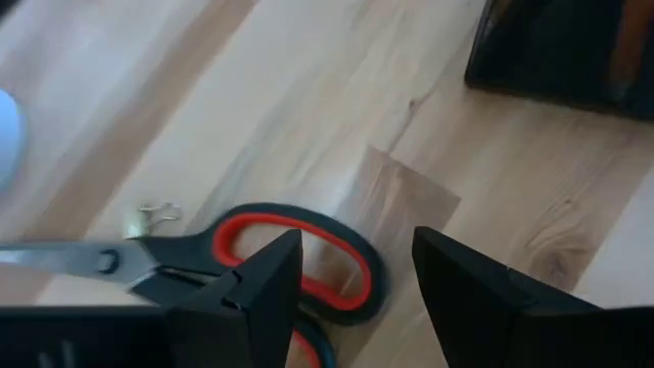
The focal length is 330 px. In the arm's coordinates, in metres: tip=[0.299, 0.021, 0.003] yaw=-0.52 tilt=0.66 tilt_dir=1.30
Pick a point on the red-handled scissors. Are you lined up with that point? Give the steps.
Red-handled scissors: pixel (372, 269)
Where the gripper would land, going straight down: (363, 247)
Gap right in the image ≈ 0.003 m
Gap up in the image ≈ -0.007 m
Image right, in the arm's axes = (cos(yaw), sin(yaw)) = (cos(-0.52), sin(-0.52)) = (0.868, -0.497)
Image up, in the arm's axes = (-sin(yaw), cos(yaw)) = (0.497, 0.868)
Move = gap right · image right + gap up · image up = 0.003 · (0.868, -0.497) + (-0.007) · (0.497, 0.868) = (-0.001, -0.008) m
New position = tip + move = (0.299, 0.021) + (-0.001, -0.008) = (0.298, 0.013) m
Length of the move = √((-0.001)² + (-0.008)²) = 0.008 m
Lined up (within 0.02 m)? 0.008 < 0.02, so yes
